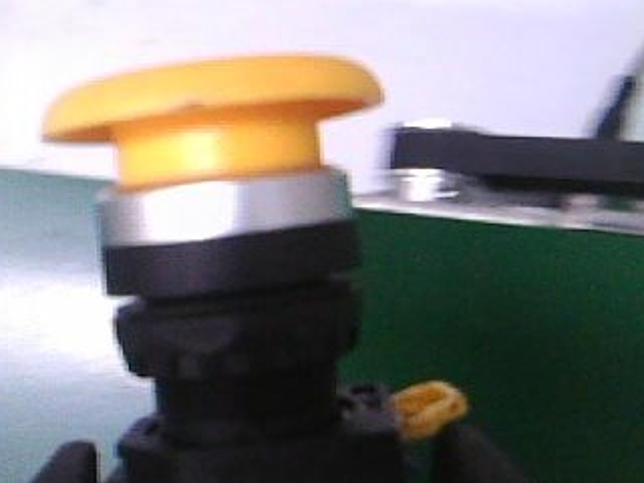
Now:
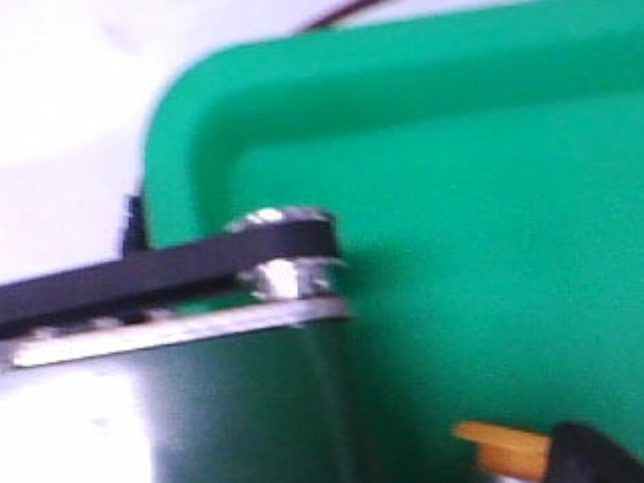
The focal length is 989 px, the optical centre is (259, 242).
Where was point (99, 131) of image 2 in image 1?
out of view
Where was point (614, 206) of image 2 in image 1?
out of view
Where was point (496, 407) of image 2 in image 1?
out of view
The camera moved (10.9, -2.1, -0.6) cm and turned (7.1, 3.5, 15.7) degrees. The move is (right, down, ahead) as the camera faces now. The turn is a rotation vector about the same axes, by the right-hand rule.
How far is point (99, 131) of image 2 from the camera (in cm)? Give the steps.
Match in image 1: out of view, so can't triangulate
Depth by eye ≈ 30.9 cm
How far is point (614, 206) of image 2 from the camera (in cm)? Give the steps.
Match in image 1: out of view, so can't triangulate
Depth by eye ≈ 30.4 cm
